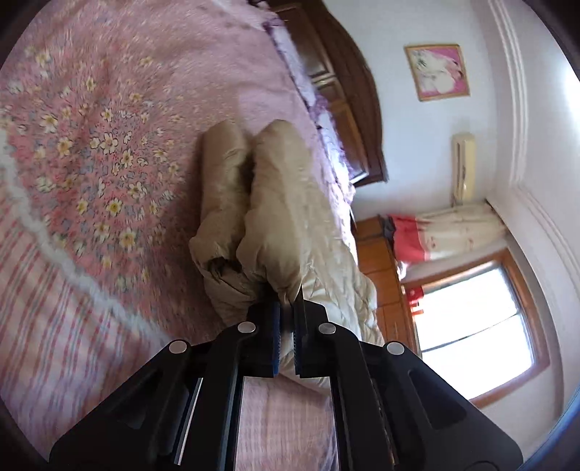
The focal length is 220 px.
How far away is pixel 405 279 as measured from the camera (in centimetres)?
224.6

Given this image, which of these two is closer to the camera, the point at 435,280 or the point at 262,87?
the point at 262,87

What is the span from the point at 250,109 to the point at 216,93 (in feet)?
0.341

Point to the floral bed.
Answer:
[109, 152]

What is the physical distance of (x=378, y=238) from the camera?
7.646ft

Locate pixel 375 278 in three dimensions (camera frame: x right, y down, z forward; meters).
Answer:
(0.878, 0.450, 2.041)

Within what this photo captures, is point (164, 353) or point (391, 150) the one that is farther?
point (391, 150)

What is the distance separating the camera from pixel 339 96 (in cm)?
156.2

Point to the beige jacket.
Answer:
(276, 203)

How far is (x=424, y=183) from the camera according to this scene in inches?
84.64

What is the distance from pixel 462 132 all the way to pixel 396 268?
5.559 ft

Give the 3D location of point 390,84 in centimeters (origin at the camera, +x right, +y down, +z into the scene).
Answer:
(92.5, -131.8, 147.8)

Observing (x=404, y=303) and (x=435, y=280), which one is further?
(x=435, y=280)

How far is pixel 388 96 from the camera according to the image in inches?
61.80

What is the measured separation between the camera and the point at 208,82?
212 mm

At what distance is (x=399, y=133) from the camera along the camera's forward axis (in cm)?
181.1

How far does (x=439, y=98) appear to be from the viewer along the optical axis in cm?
145.3

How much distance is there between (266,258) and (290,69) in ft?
4.380

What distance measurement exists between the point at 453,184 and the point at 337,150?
5.557 feet
